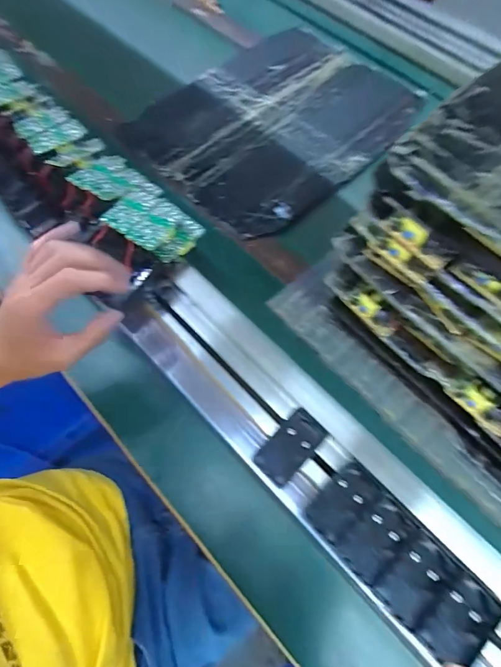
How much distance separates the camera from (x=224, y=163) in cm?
63.2

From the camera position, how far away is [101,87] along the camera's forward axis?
88.6 cm

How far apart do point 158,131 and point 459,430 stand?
2.131ft

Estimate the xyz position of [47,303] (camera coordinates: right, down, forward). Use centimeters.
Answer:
(-17.3, -2.6, 33.3)

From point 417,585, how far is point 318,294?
330 mm

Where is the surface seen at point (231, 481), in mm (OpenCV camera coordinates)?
(-25, 199, 526)

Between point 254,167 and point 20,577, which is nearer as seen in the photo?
point 20,577

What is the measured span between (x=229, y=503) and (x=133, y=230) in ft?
1.216

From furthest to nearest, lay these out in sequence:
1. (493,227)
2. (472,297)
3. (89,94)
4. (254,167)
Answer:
(89,94) → (254,167) → (472,297) → (493,227)

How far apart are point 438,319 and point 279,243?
0.269 metres

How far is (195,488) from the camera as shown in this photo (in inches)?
21.07

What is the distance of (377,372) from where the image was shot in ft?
1.596

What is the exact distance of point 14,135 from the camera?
1.721 feet

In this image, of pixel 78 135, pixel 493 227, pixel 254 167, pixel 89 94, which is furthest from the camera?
pixel 89 94

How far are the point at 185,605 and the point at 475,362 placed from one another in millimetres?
439

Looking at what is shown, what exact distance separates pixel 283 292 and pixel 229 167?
9.77 inches

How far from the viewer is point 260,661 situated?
3.104 feet

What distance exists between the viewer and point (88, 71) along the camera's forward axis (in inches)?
34.25

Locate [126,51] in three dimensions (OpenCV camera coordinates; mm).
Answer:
(-258, -588, 815)

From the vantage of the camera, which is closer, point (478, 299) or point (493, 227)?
point (493, 227)

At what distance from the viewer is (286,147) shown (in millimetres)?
662

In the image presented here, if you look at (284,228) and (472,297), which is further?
(284,228)

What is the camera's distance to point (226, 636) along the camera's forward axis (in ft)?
1.551
